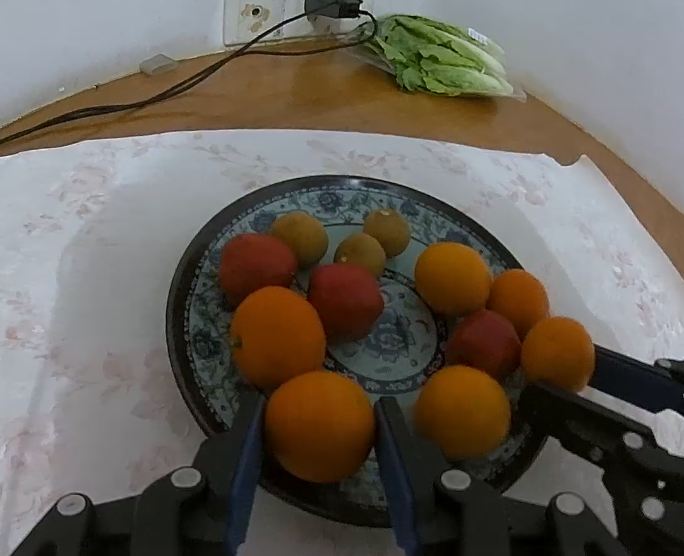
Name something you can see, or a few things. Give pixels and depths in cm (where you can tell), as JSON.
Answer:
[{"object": "orange", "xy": [319, 430], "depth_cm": 9.9}, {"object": "blue patterned plate", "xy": [177, 316], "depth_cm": 13.6}, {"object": "plugged-in cable", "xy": [126, 108]}]

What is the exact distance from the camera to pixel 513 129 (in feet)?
1.32

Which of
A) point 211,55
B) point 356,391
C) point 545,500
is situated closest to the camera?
point 356,391

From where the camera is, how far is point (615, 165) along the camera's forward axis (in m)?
0.45

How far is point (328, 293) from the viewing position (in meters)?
0.14

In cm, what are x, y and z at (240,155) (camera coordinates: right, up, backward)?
(-6.6, 8.3, -24.4)

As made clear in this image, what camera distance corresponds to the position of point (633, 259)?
0.868 feet

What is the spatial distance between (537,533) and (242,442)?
0.07 m

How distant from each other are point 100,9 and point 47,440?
0.39 metres

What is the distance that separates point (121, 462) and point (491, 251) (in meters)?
0.20

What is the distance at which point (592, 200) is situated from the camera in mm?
310

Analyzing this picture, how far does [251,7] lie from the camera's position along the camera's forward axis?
38.5 cm

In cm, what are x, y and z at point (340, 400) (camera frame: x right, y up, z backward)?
(0.0, -3.4, -10.4)

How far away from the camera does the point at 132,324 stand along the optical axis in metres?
0.15

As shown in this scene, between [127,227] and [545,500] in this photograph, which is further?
[127,227]

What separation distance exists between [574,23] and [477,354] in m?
0.62

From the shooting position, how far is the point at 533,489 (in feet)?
0.44

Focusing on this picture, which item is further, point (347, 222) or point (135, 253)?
point (347, 222)
